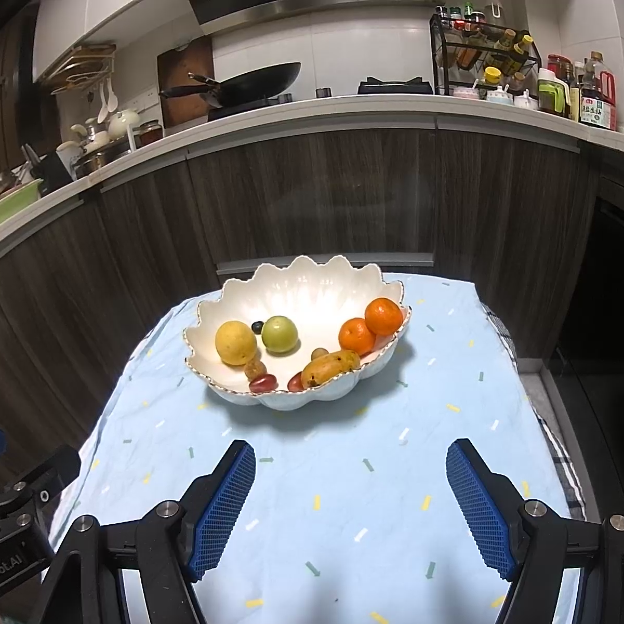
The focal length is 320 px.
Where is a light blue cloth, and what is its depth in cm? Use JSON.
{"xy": [378, 610], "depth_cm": 18.8}
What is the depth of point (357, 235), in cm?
72.6
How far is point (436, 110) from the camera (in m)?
0.487
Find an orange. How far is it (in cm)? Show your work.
Pixel: (355, 336)
Edge pixels: (340, 328), (374, 342)
Size in the image = √((374 − 340)² + (342 − 328)²) = 37 px
Real size ≈ 4.4 cm
Distance = focal length × real size / size in the image = 320 × 4.4 / 37 = 38.1 cm
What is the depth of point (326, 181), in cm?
64.1
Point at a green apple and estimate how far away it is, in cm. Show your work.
Pixel: (280, 334)
Edge pixels: (279, 315), (279, 353)
Size in the image = 353 − 315 = 38 px
Real size ≈ 4.8 cm
Distance = focal length × real size / size in the image = 320 × 4.8 / 38 = 40.4 cm
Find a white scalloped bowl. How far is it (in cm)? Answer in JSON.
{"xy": [318, 296], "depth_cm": 48.1}
